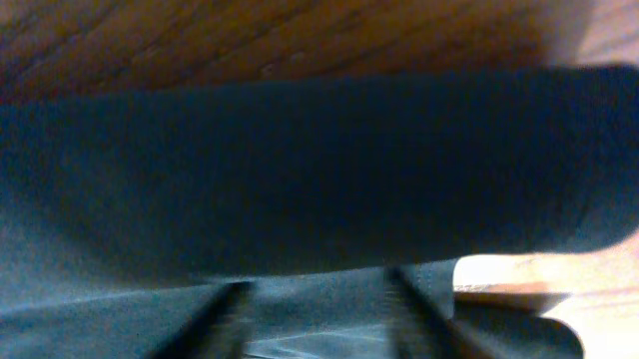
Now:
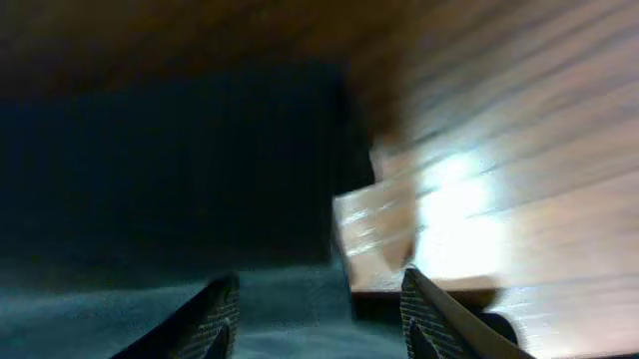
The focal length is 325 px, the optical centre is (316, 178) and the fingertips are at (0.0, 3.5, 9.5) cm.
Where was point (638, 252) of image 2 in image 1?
out of view
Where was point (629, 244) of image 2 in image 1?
out of view
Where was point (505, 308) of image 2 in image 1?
[557, 313]
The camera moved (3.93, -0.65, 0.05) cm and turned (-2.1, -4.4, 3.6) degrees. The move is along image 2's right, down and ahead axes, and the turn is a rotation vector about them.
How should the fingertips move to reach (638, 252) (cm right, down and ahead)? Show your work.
In image 1: out of view, so can't triangulate
Estimated depth ≈ 10.5 cm
Right of the camera = (x - centre x) · depth / focal length = (638 - 316) · 10.5 / 325 = 10.4 cm
Down from the camera = (y - centre y) · depth / focal length = (252 - 178) · 10.5 / 325 = 2.4 cm
From the fingertips = (right, down, depth) - fingertips = (10.4, 2.4, 10.5) - (0.0, 3.5, 9.5) = (10.4, -1.1, 1.0) cm
Between the fingers? no
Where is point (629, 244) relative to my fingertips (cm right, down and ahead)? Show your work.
In image 1: out of view, so can't triangulate
Estimated depth ≈ 10.2 cm
Right of the camera = (x - centre x) · depth / focal length = (629 - 316) · 10.2 / 325 = 9.8 cm
Down from the camera = (y - centre y) · depth / focal length = (244 - 178) · 10.2 / 325 = 2.1 cm
From the fingertips = (right, down, depth) - fingertips = (9.8, 2.1, 10.2) - (0.0, 3.5, 9.5) = (9.8, -1.4, 0.7) cm
Between the fingers? no
